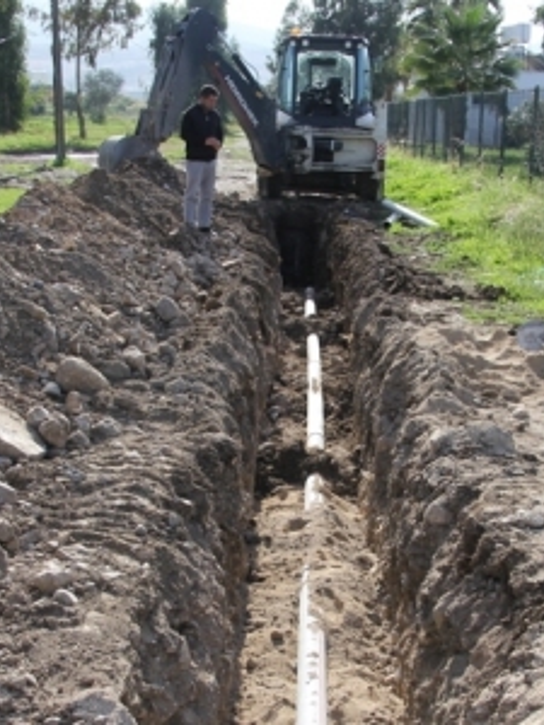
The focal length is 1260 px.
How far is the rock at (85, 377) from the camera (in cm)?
737.1
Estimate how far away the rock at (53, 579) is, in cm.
496.9
